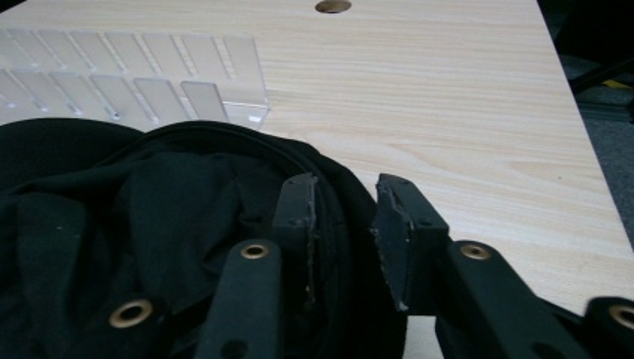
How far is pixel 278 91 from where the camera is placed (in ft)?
1.050

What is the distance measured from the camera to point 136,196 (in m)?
0.174

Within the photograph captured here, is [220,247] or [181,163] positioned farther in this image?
[181,163]

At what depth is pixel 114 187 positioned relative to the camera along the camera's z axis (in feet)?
0.618

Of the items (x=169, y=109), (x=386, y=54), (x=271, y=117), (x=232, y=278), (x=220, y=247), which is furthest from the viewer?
(x=386, y=54)

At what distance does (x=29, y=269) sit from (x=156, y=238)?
0.060m

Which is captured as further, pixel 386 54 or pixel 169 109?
pixel 386 54

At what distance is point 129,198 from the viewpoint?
0.177m

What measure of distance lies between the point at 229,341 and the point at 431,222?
0.051 meters

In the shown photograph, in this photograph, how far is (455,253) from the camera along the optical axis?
69 mm

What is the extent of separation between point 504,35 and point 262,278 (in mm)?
402

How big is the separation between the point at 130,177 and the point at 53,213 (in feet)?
0.133

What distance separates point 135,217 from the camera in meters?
0.168

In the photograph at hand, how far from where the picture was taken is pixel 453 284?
2.53 inches

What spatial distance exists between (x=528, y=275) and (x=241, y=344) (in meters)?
0.191

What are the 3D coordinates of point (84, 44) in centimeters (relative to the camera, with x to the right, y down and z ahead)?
(-21.7, -12.7, 30.2)

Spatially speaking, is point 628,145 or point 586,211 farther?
point 628,145

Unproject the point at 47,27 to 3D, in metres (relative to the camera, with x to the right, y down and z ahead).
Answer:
(-0.401, -0.226, 0.482)

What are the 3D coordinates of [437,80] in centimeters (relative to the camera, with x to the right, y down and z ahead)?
(11.6, -9.5, 31.0)

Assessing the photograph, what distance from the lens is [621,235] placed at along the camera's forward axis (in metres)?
0.194

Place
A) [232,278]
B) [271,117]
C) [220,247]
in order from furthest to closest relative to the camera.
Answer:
[271,117], [220,247], [232,278]

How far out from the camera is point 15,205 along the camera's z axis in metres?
0.165

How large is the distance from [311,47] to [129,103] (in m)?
0.209
